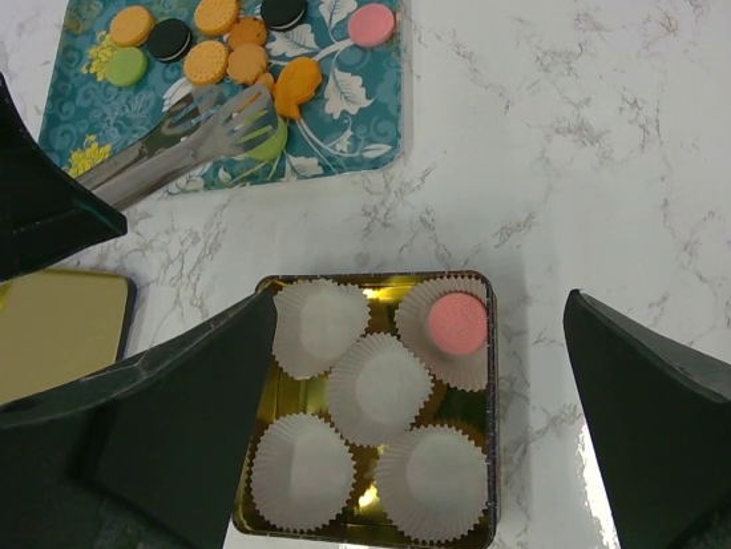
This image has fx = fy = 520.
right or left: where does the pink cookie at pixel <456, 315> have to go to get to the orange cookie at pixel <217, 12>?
left
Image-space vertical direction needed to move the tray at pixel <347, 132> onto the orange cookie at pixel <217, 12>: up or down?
up
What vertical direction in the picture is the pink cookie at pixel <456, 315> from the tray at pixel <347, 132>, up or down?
down
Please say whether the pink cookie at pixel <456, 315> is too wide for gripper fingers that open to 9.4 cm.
no
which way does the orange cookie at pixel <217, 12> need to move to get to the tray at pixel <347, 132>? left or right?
right
